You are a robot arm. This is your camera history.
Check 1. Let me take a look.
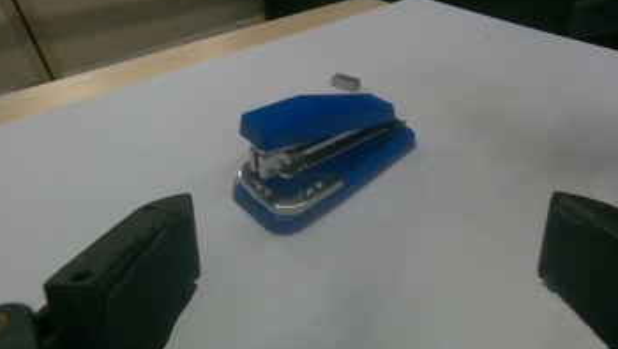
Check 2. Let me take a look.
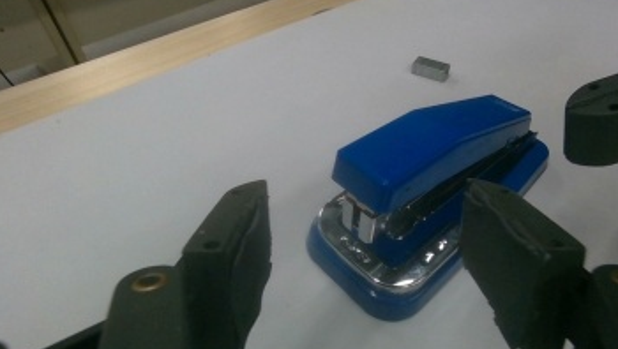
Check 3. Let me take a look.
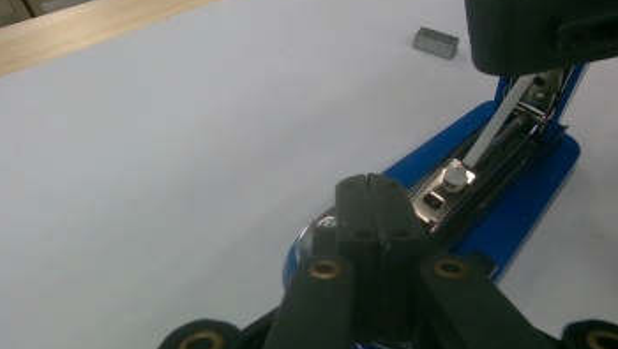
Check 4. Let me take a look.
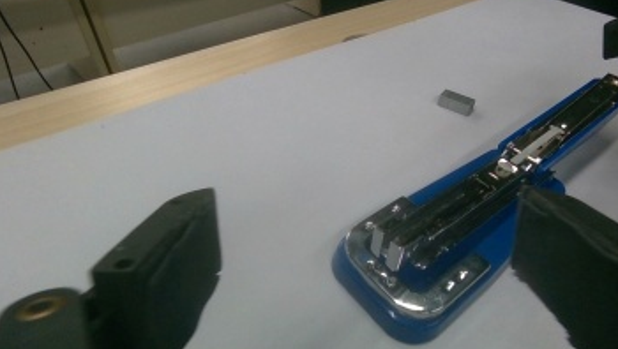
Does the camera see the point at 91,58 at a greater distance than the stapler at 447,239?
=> Yes.
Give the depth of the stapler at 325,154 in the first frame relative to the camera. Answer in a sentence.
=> Its depth is about 0.233 m.
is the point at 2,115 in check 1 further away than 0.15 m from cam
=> Yes.
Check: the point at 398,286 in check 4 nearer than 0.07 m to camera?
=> No.
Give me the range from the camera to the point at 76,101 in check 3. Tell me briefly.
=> Roughly 0.192 m from the viewpoint.
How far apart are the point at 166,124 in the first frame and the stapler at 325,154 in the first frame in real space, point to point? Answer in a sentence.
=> I'd say 0.141 m.
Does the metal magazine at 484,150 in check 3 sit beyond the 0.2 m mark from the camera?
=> No.
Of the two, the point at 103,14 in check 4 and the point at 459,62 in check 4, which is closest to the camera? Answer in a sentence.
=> That's the point at 459,62 in check 4.
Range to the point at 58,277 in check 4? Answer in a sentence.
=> The camera is 0.173 m from the point at 58,277 in check 4.
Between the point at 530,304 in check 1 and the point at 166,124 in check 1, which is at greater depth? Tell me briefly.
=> Probably the point at 166,124 in check 1.
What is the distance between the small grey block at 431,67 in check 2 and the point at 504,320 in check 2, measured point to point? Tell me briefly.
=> Roughly 0.215 m.
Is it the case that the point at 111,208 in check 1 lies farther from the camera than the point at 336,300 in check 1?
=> Yes.
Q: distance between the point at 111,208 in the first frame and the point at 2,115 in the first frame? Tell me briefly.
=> Close to 0.204 m.
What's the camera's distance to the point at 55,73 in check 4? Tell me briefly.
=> Estimated at 1.226 m.
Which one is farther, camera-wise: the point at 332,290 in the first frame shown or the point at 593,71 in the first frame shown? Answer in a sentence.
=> The more distant is the point at 593,71 in the first frame shown.
